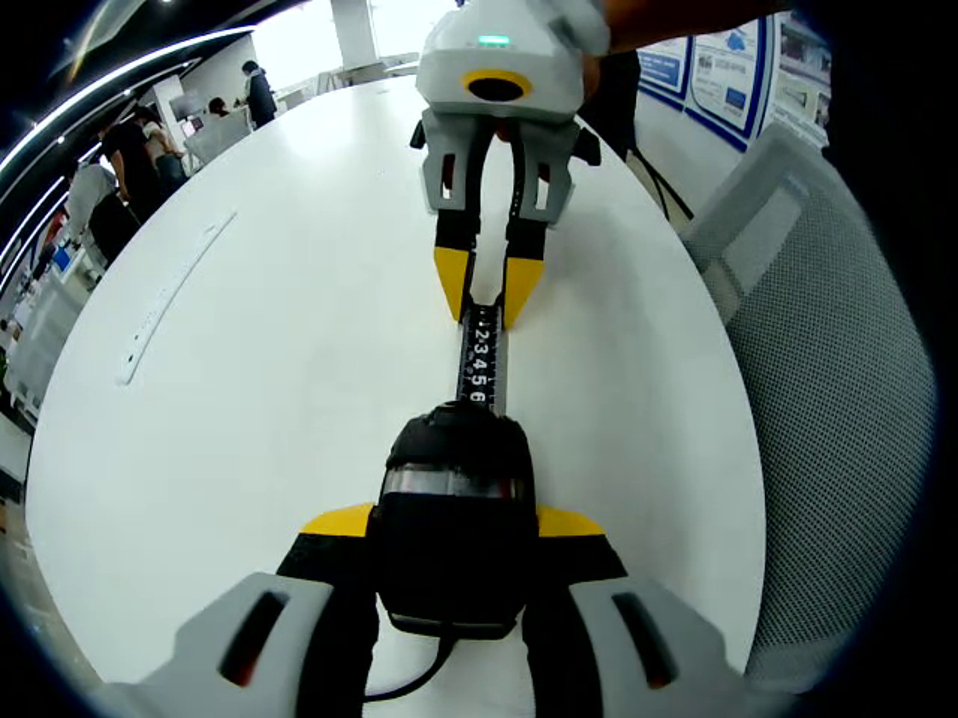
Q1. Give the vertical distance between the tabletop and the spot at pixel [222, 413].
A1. 0 inches

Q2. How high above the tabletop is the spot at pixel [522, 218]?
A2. 2 inches

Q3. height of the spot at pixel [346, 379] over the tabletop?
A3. 0 inches

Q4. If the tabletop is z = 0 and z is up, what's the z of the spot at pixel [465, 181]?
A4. 3 inches

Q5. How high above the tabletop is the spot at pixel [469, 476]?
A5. 3 inches

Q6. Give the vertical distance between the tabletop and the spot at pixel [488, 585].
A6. 3 inches

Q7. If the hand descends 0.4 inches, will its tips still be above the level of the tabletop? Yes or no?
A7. yes

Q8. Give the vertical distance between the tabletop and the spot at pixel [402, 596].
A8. 3 inches

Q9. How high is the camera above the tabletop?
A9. 6 inches

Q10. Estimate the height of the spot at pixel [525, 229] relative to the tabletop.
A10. 2 inches

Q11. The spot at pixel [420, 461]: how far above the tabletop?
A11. 3 inches

